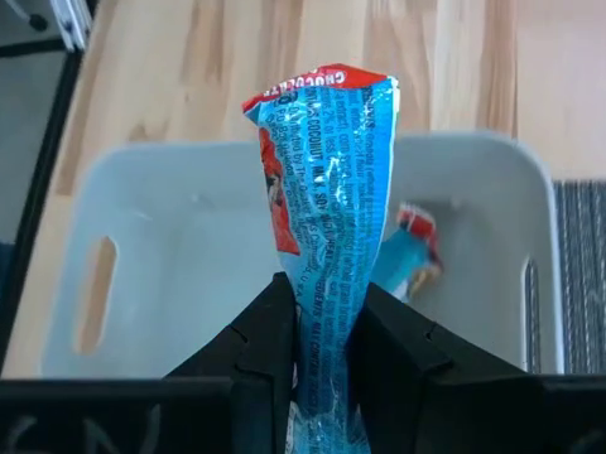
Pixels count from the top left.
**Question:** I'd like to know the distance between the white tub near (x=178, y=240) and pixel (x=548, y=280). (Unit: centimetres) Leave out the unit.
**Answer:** 19.4

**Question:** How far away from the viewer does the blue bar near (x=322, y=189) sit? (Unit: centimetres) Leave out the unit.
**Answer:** 8.2

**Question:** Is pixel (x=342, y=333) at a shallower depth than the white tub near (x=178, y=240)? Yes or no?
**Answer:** Yes

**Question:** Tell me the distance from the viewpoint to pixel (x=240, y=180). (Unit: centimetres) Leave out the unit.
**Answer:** 20.7

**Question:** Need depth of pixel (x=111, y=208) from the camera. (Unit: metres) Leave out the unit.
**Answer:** 0.202

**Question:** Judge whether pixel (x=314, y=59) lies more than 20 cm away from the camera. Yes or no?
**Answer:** Yes

